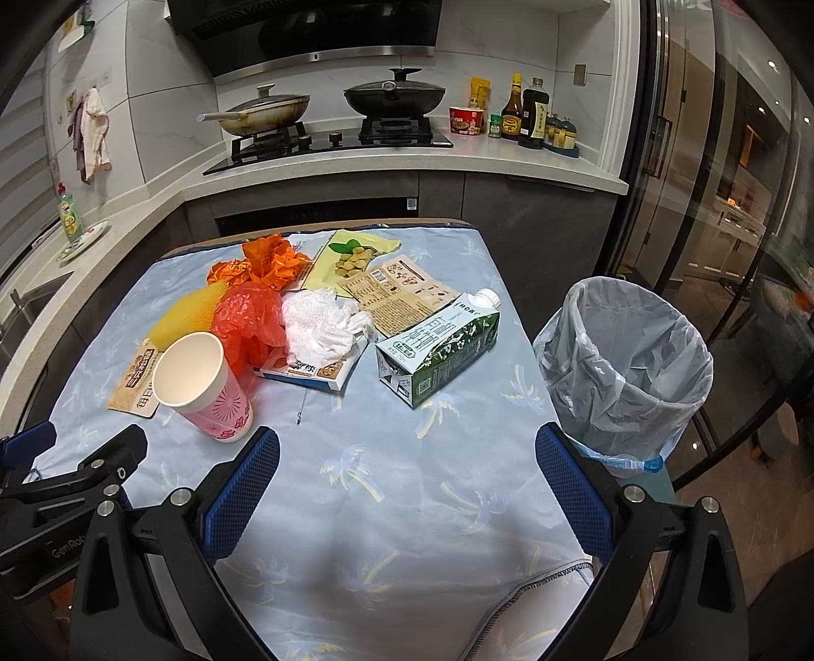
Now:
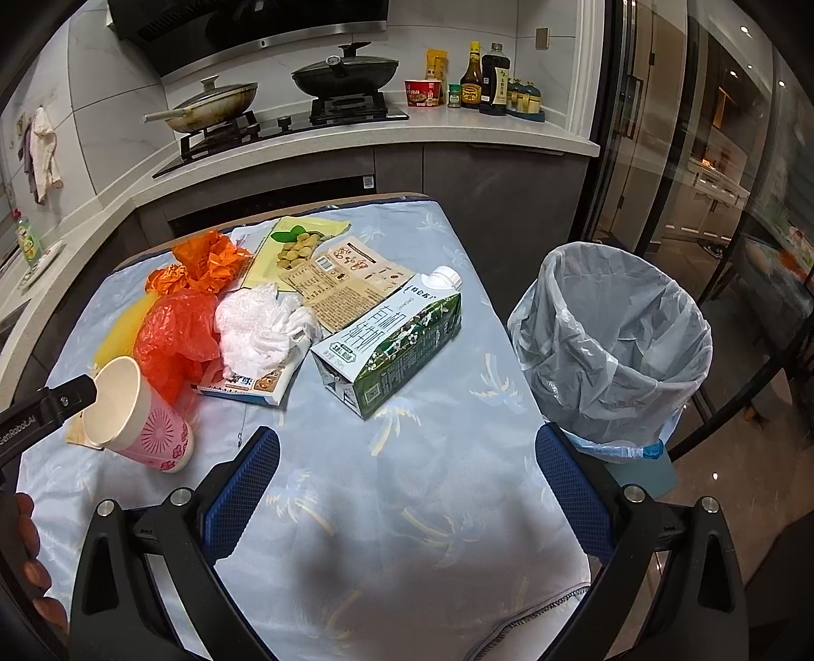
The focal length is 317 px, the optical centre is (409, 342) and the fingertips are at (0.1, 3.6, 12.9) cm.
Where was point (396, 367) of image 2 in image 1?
[445, 367]
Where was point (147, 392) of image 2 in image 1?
[226, 365]
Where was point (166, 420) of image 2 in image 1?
[236, 392]
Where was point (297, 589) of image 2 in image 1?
[341, 547]
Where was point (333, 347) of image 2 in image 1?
[396, 344]
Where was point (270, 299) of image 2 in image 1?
[331, 301]
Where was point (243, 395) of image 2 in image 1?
[306, 379]
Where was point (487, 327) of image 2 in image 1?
[517, 343]
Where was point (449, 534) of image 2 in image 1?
[478, 506]
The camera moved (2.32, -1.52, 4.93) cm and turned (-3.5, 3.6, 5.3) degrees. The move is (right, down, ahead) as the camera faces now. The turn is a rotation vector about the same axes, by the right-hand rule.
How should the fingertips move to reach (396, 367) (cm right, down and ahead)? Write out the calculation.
Match in image 1: (445, 367)
Lens distortion: small
With the camera's turn undone = (445, 367) rotated by (3.5, -3.6, -5.3) degrees = (426, 345)
Shift in x = 426 - 396 = 30 px
Pixels from centre = 426 - 409 = 17 px
Depth = (focal length * move right - pixels from centre * move ahead) / shift = (317 * 2.32 - 17 * 4.93) / 30 = (735.44 - 83.81) / 30 = 651.63 / 30 = 21.7 cm
Right of the camera = (x - centre x) * depth / focal length = (396 - 409) * 21.7 / 317 = -0.9 cm
Down from the camera = (y - centre y) * depth / focal length = (367 - 342) * 21.7 / 317 = 1.7 cm
From the fingertips = (right, down, depth) - fingertips = (-0.9, 1.7, 21.7) - (0.1, 3.6, 12.9) = (-1.0, -1.9, 8.8) cm
Is that point where the fingertips would close? no
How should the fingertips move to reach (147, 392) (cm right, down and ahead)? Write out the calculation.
Match in image 1: (226, 365)
Lens distortion: too large to triangulate
Estimated depth ≈ 15.4 cm
Right of the camera ≈ -17.4 cm
Down from the camera ≈ 3.3 cm
From the fingertips = (right, down, depth) - fingertips = (-17.4, 3.3, 15.4) - (0.1, 3.6, 12.9) = (-17.5, -0.3, 2.5) cm
Is that point where the fingertips would close? no
